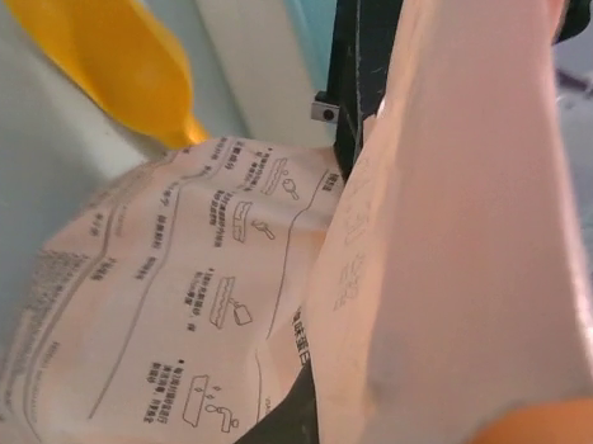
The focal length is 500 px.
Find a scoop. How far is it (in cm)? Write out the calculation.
Pixel: (95, 32)
Edge pixels: (80, 85), (151, 14)
Size in the image = √((151 − 80)² + (85 − 14)²) = 100 px
True size ≈ 5.4 cm
Distance = focal length × true size / size in the image = 500 × 5.4 / 100 = 27.0 cm
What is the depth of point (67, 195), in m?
0.258
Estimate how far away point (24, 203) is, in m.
0.237
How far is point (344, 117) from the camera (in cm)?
25.2
